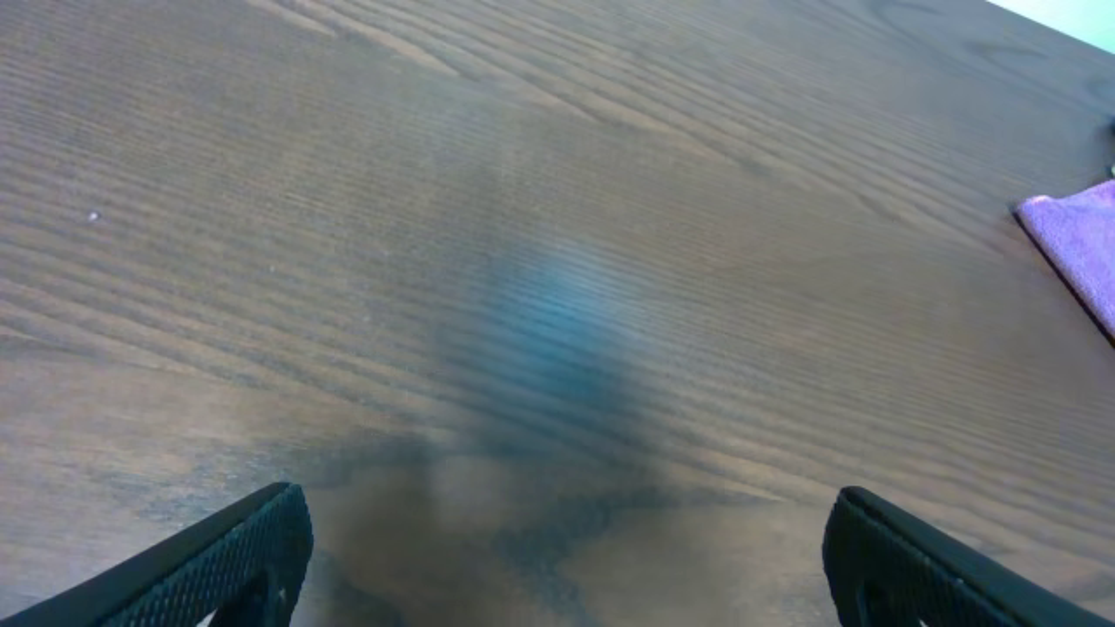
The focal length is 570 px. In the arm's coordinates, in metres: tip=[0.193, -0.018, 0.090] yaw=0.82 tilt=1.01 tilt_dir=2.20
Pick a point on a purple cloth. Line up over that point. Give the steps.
Purple cloth: pixel (1067, 223)
Going straight down, the gripper lands at: (464, 574)
Gap right in the picture ≈ 0.361 m
Gap up in the picture ≈ 0.215 m
Picture right, in the arm's axes = (cos(yaw), sin(yaw)) = (cos(0.82), sin(0.82)) = (0.682, 0.731)
Picture up, in the arm's axes = (-sin(yaw), cos(yaw)) = (-0.731, 0.682)
Move = gap right * picture right + gap up * picture up = 0.361 * (0.682, 0.731) + 0.215 * (-0.731, 0.682) = (0.089, 0.411) m
New position = tip + move = (0.193, -0.018) + (0.089, 0.411) = (0.282, 0.393) m
Distance to move = sqrt(0.089^2 + 0.411^2) = 0.421 m
Lined up to begin with (within 0.02 m)? 0.421 >= 0.02, so no
